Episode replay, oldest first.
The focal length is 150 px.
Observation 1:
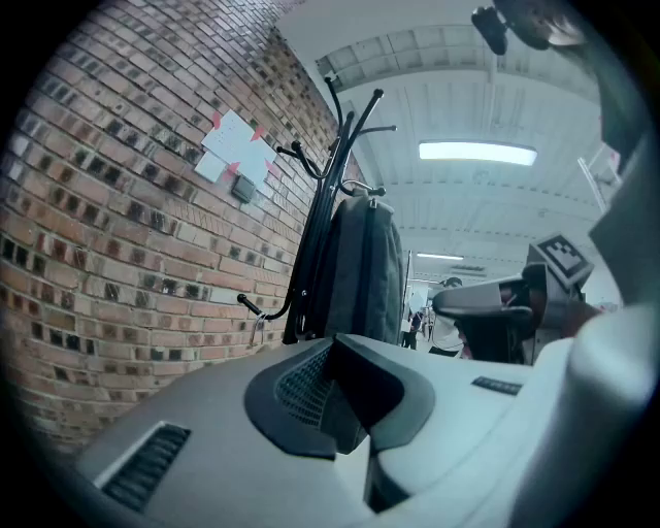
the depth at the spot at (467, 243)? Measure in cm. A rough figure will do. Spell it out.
two hundred eighty-four centimetres
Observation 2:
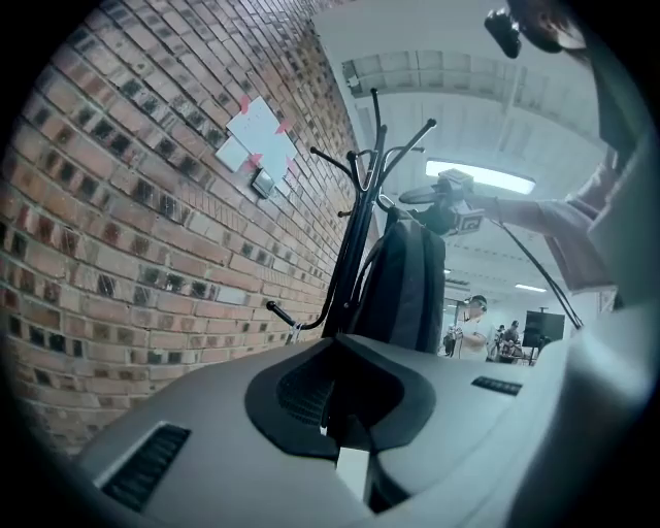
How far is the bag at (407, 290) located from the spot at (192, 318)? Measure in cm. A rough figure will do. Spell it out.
fifty-nine centimetres
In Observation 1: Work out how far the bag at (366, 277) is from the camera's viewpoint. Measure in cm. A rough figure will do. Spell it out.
eighteen centimetres
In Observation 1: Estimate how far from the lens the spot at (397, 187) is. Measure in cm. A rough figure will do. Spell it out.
two hundred sixteen centimetres
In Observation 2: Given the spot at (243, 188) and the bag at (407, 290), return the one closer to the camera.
the bag at (407, 290)
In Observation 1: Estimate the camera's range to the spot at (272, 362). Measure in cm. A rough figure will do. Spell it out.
seven centimetres
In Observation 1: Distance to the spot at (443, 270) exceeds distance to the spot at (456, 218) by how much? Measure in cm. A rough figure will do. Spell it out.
one hundred twenty-four centimetres
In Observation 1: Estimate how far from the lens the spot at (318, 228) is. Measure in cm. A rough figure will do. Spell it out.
thirty-three centimetres
